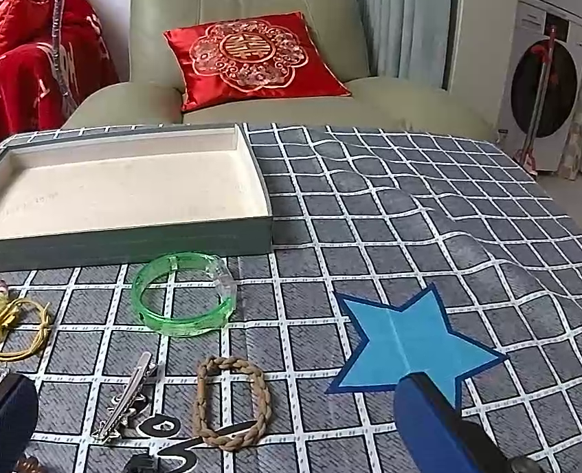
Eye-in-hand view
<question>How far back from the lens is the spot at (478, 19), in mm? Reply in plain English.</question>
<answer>That's 1154 millimeters.</answer>
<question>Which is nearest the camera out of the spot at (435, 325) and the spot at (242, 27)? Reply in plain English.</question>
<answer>The spot at (435, 325) is nearer.</answer>
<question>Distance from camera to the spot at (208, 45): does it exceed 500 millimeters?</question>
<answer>yes</answer>
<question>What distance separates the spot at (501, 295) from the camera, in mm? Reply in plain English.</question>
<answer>That's 324 millimeters.</answer>
